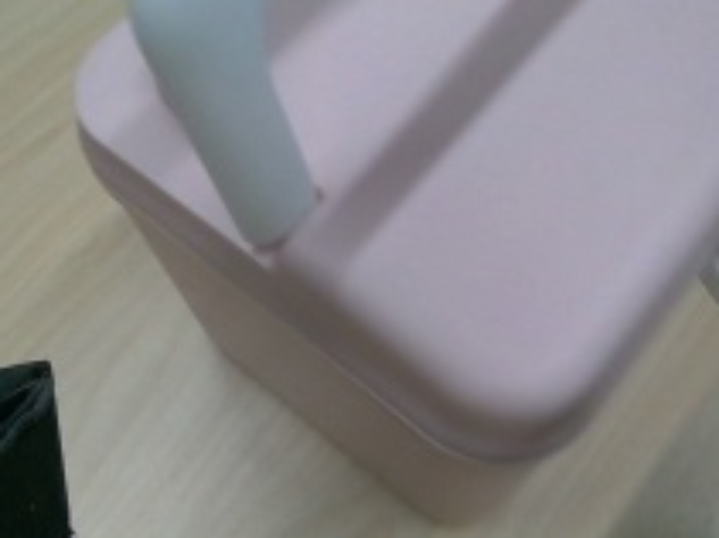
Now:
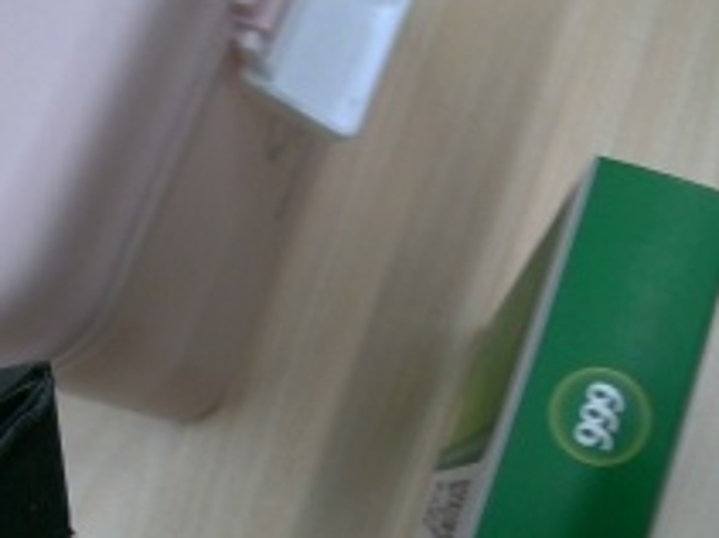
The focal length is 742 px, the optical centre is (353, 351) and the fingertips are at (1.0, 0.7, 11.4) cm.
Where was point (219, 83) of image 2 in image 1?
[703, 265]
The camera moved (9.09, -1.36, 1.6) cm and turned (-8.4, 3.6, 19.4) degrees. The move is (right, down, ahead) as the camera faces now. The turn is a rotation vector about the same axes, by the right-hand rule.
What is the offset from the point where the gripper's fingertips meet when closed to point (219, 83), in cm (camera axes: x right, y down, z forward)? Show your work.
Match in image 1: (703, 265)
Lens distortion: small
Corrected for the turn = (703, 265) rotated by (8.4, -3.6, -19.4) degrees = (594, 51)
Shift in x = 594 - 219 = 375 px
Pixels from centre = 594 - 353 = 241 px
Depth = (focal length * move right - pixels from centre * move ahead) / shift = (742 * 9.09 - 241 * 1.6) / 375 = (6744.78 - 385.6) / 375 = 6359.18 / 375 = 17.0 cm
Right of the camera = (x - centre x) * depth / focal length = (219 - 353) * 17.0 / 742 = -3.1 cm
Down from the camera = (y - centre y) * depth / focal length = (83 - 351) * 17.0 / 742 = -6.1 cm
From the fingertips = (right, down, depth) - fingertips = (-3.1, -6.1, 17.0) - (1.0, 0.7, 11.4) = (-4.1, -6.8, 5.6) cm
Is that point where the fingertips would close? no
